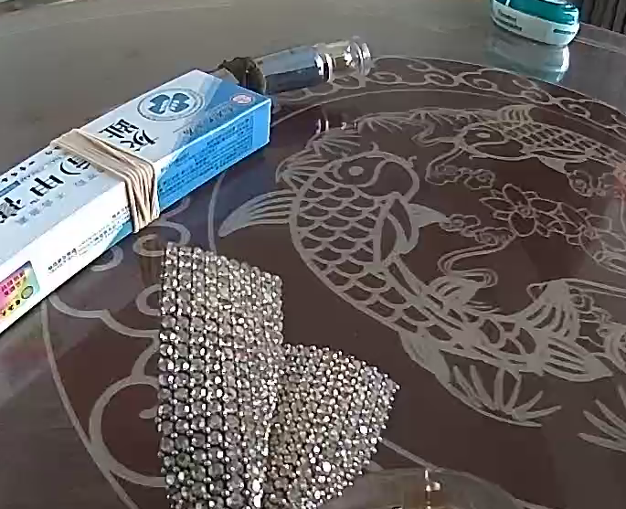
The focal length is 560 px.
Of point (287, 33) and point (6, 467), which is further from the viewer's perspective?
point (287, 33)

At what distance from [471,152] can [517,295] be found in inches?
3.34

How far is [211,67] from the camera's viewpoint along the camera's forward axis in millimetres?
280

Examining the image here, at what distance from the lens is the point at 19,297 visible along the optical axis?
0.130 meters

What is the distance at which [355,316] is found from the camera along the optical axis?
150mm

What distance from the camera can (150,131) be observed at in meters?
0.167

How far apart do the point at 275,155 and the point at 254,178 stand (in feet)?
0.062

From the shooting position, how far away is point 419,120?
9.65 inches

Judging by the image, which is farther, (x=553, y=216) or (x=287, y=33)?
(x=287, y=33)

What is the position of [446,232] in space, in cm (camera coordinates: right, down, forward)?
(4.4, -0.8, 18.3)

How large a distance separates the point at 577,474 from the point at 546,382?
2.8 centimetres

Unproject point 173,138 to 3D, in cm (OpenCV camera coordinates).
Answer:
(-4.1, -3.6, 16.4)

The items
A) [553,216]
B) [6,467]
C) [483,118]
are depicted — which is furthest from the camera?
[483,118]

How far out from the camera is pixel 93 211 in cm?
14.2

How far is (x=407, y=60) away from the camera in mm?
304

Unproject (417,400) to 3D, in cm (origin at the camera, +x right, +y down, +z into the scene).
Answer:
(2.6, 3.5, 13.1)

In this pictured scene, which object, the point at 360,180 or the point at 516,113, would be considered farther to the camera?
the point at 516,113

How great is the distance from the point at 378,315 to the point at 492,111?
15.9 centimetres

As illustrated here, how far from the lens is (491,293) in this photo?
16.2cm

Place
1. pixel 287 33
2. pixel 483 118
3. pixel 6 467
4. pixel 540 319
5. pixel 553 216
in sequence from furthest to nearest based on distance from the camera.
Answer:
pixel 287 33
pixel 483 118
pixel 553 216
pixel 540 319
pixel 6 467

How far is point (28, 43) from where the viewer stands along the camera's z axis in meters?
0.336

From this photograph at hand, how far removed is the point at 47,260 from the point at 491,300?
124mm
